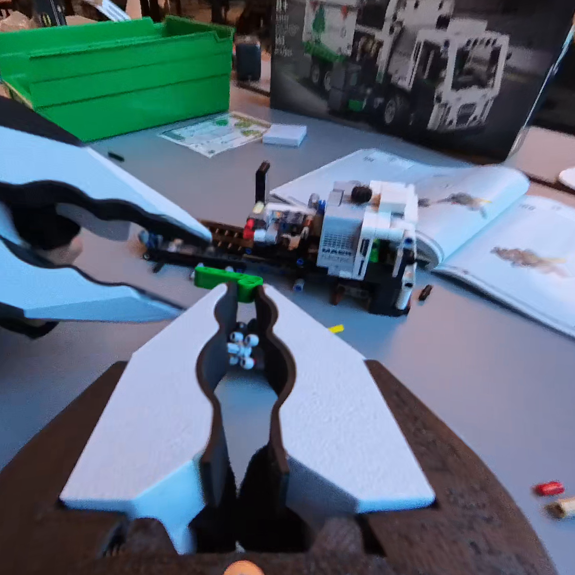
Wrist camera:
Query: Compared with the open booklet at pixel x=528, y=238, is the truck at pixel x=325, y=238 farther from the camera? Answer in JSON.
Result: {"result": false}
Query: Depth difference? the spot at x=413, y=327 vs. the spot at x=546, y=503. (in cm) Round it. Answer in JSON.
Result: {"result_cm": 9}
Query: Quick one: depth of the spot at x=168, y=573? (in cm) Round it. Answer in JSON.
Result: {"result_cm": 5}
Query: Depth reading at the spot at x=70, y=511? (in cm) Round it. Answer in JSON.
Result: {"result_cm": 6}
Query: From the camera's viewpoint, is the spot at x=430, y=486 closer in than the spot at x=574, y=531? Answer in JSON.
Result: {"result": true}
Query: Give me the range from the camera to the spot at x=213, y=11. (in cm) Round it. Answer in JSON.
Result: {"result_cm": 333}
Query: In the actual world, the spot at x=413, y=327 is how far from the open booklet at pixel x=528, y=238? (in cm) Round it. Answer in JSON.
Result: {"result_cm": 16}
